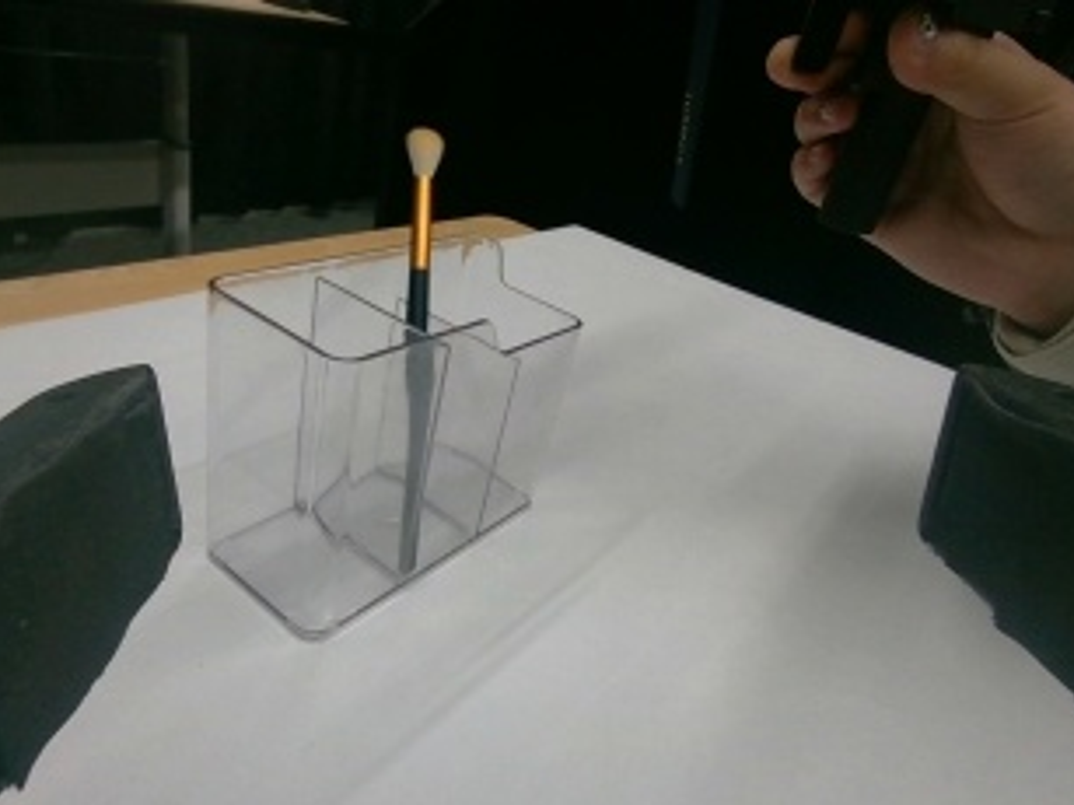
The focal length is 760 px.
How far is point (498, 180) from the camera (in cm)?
141.4
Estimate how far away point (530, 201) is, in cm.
136.7
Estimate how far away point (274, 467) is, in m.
0.226
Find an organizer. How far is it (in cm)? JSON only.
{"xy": [379, 421], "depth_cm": 21.6}
